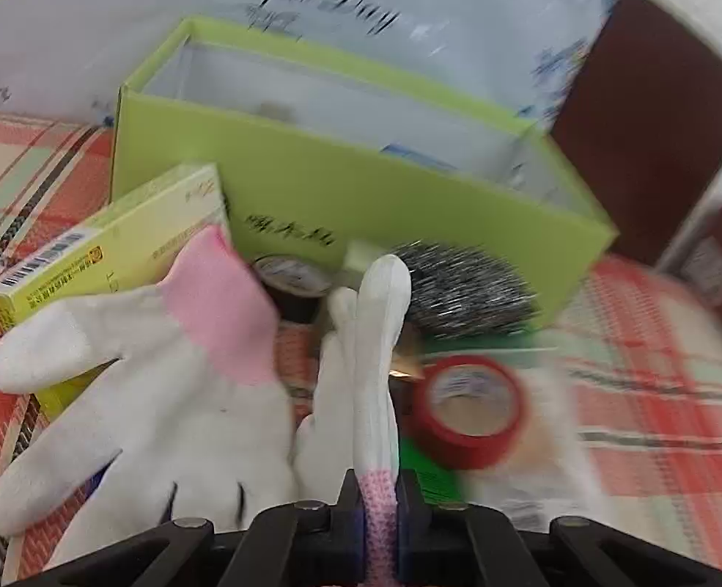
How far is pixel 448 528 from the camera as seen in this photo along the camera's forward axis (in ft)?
0.323

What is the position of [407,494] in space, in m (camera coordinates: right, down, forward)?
(0.010, 0.045, 0.115)

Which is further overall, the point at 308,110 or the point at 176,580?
the point at 308,110

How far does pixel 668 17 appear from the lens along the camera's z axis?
14.18 inches

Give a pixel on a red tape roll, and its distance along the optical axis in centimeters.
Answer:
(470, 409), 21.3 centimeters

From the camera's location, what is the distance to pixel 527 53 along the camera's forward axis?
37.8 centimetres

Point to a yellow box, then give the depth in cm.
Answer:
[111,263], 18.9 cm

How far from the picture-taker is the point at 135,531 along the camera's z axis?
0.143 metres

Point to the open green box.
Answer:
(346, 175)

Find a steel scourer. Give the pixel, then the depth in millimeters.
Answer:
(463,292), 251 millimeters

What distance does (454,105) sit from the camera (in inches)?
15.44

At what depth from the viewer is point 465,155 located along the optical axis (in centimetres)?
41.8

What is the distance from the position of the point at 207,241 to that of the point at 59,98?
24.9 cm

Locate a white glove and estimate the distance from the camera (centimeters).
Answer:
[376,366], 14.0 centimeters

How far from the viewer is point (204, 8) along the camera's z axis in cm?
33.2

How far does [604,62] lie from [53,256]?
1.353ft

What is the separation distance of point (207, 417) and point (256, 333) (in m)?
0.052

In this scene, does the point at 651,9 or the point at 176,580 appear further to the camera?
the point at 651,9

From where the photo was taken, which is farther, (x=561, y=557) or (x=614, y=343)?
(x=614, y=343)

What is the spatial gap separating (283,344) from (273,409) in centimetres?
5.7

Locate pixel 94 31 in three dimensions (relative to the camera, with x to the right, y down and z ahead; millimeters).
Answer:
(-191, -192, 326)

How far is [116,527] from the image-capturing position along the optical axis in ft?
0.455
